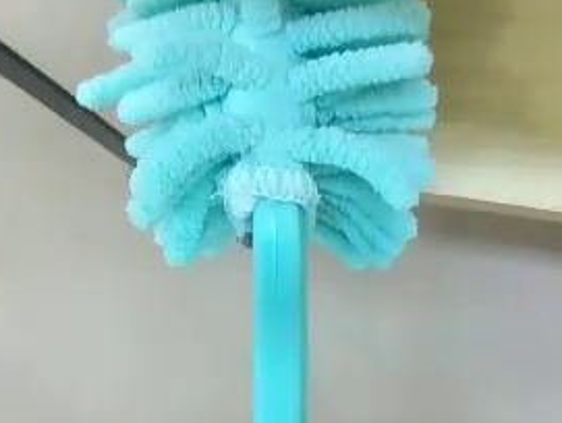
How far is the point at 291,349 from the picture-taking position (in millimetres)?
122

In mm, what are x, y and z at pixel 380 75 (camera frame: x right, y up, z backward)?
(17, 24, -127)

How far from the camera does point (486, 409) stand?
372 millimetres

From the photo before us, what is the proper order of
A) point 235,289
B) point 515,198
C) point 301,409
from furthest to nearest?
point 235,289, point 515,198, point 301,409

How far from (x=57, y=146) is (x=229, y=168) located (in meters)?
0.35

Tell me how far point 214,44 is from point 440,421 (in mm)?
301

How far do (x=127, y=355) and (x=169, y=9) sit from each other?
315mm

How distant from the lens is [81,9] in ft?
1.53

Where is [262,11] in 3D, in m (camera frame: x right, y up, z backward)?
(-0.003, 0.035, -0.126)

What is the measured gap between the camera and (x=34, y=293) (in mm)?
434

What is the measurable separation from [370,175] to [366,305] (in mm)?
276

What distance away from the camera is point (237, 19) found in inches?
5.01

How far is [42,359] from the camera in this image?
42.4 centimetres

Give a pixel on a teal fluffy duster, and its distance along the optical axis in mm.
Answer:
(268,42), 127 mm

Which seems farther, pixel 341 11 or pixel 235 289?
pixel 235 289

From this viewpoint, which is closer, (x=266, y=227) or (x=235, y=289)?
(x=266, y=227)

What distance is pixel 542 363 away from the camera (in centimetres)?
37.2

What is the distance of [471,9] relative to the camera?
0.25 m
